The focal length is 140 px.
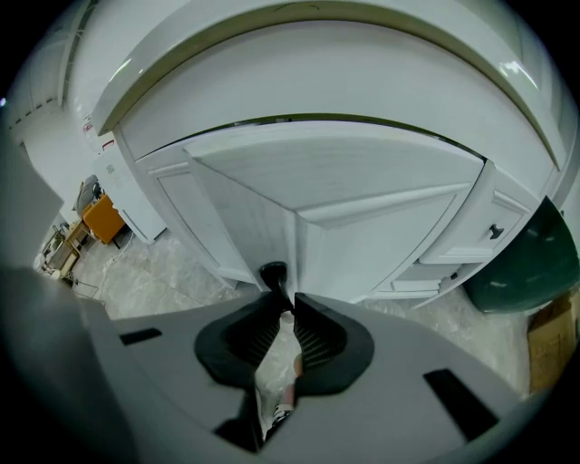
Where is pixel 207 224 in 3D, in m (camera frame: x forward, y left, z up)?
(0.275, 0.182, 0.007)

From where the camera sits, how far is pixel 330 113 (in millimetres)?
101

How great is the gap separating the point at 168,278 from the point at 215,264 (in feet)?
2.044

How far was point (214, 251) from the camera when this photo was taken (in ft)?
1.211

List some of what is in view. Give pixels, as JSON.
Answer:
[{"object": "dark handle", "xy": [270, 275]}]

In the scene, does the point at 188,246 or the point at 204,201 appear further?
the point at 188,246

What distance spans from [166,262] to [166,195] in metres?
0.884

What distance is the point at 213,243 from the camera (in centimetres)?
33.2

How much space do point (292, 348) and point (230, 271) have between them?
0.405 meters

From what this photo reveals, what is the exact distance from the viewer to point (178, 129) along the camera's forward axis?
126 mm

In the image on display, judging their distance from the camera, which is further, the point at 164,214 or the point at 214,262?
the point at 214,262

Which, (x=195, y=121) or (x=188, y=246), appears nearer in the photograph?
(x=195, y=121)

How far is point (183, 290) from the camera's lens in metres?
0.631

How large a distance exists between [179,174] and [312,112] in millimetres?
222

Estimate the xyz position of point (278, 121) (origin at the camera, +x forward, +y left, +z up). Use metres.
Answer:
(0.120, 0.012, 0.109)

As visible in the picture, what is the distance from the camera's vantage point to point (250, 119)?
0.117 meters

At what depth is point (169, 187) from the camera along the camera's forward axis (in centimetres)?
21.0

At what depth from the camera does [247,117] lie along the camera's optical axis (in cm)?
11.5
